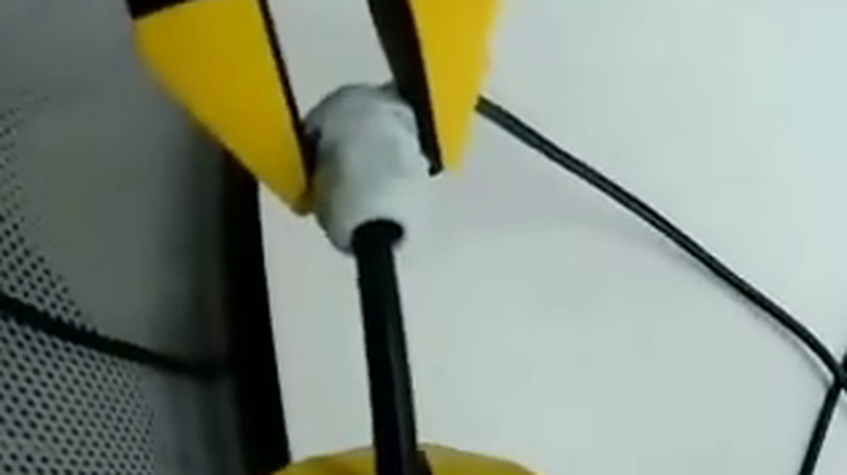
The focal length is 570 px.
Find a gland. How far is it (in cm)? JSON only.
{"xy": [362, 155], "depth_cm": 10.0}
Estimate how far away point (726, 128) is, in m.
0.297
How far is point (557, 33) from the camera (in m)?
0.303
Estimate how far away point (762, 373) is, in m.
0.226
